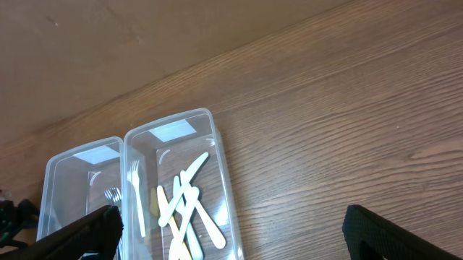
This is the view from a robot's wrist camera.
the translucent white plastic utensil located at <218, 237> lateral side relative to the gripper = Left
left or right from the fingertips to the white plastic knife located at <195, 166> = Left
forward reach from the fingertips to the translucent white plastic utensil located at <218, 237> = 0.240 m
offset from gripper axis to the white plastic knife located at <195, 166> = 0.074 m to the left, 0.207 m down
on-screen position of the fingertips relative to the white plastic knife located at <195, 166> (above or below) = Below
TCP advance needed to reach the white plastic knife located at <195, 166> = 0.347 m
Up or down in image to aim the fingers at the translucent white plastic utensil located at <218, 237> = Down
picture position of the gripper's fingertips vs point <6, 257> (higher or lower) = Higher
